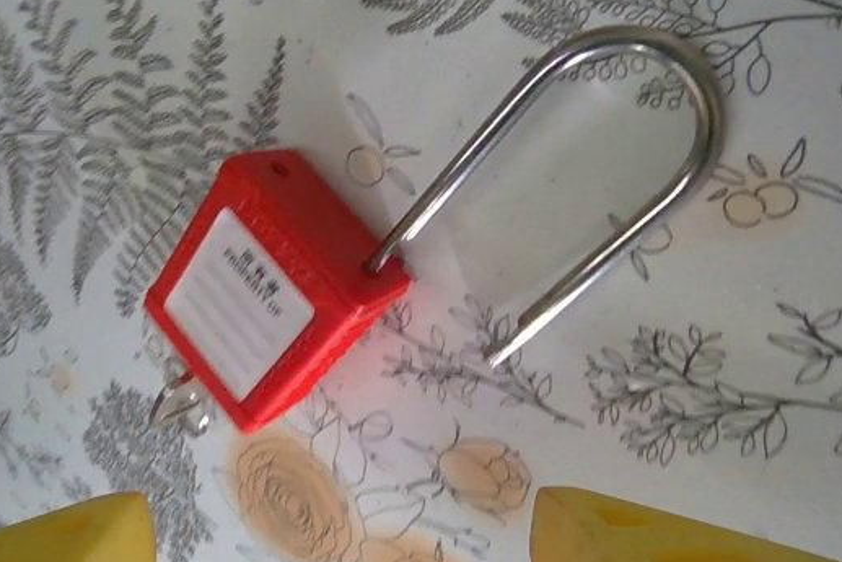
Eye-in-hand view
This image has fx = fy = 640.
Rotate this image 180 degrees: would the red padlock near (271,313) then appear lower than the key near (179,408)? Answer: Yes
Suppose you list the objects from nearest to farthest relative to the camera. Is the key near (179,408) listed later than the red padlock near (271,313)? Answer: Yes
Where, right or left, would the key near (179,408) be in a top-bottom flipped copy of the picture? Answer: Left
